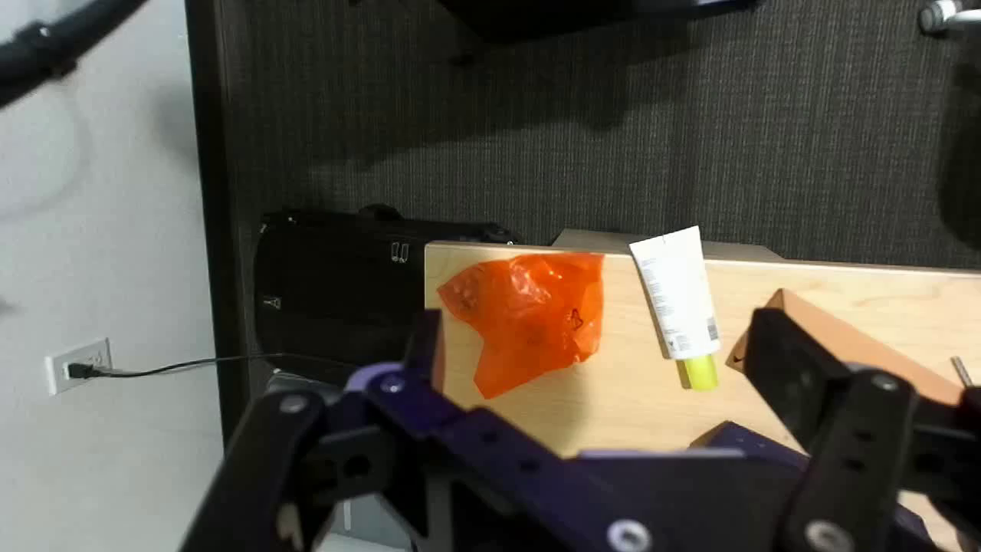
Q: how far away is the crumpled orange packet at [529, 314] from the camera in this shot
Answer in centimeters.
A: 46.6 cm
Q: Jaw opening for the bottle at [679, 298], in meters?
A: 0.045 m
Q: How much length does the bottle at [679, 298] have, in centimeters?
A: 12.6 cm
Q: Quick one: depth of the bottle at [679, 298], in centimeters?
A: 43.8 cm
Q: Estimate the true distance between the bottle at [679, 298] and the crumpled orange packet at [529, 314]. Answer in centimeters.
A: 11.9 cm
